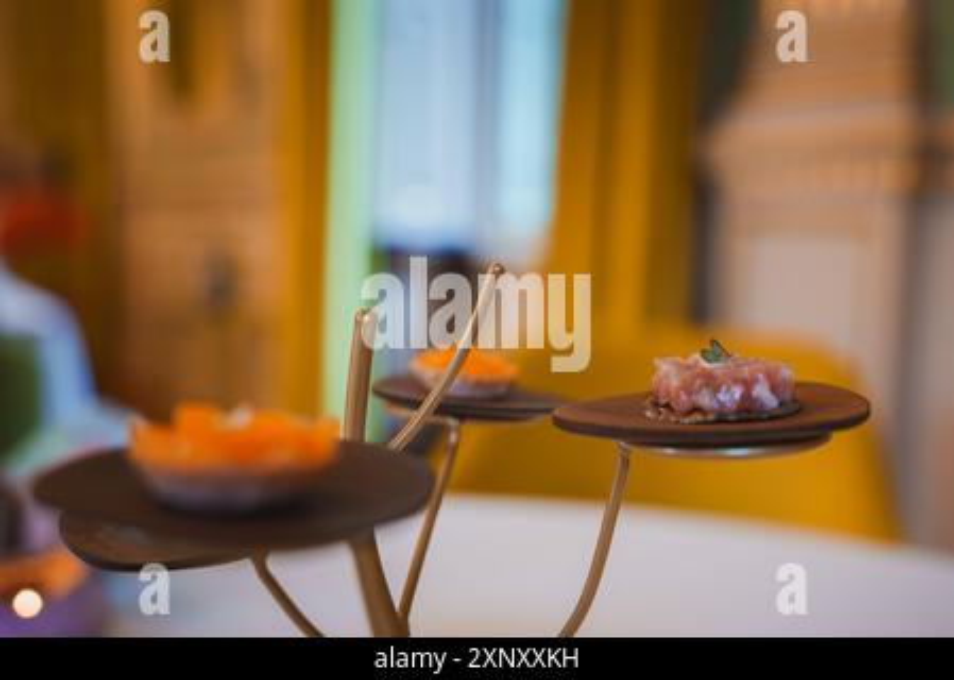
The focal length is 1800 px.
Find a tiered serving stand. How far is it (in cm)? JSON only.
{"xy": [398, 483], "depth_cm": 47.4}
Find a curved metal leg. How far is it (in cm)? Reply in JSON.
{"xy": [430, 517], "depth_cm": 63.4}
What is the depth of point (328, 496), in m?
0.471
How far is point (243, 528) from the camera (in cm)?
44.6
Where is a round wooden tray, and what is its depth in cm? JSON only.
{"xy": [294, 528], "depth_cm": 44.5}
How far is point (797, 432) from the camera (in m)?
0.522
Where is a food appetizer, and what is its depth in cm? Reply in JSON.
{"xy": [232, 457], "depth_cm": 45.8}
